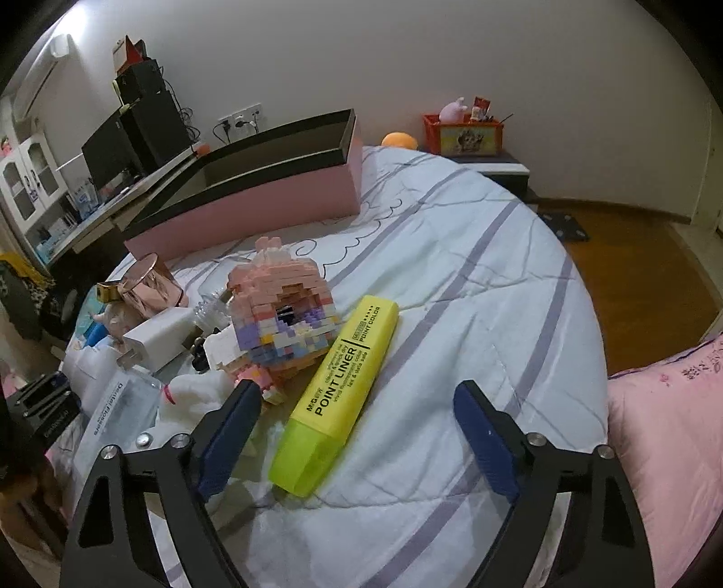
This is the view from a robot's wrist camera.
Prompt: Guess how far point (467, 353) is from the lens. A rough figure will do.
Response: 12 centimetres

Prompt: Point (392, 181) is how far from the camera? A rough figure will do.
Response: 25 centimetres

Prompt: Taking depth into account, what's the distance between point (314, 72) and point (467, 353)? A rough figure will do.
Response: 134 centimetres

Prompt: I want to know how far point (121, 333) is from the camera. A rough figure will do.
Response: 17 centimetres

Prompt: closer one? point (188, 295) / point (314, 72)
Response: point (188, 295)

Prompt: Point (451, 303) is how far from the camera? A rough figure will do.
Response: 14 centimetres

Prompt: Work out how far point (321, 85) is from the camera's viewpoint. A rough figure will do.
Response: 94 centimetres

Prompt: Taking depth into account, what's the distance between point (392, 181) and point (188, 295)? A rough figure will do.
Response: 22 centimetres

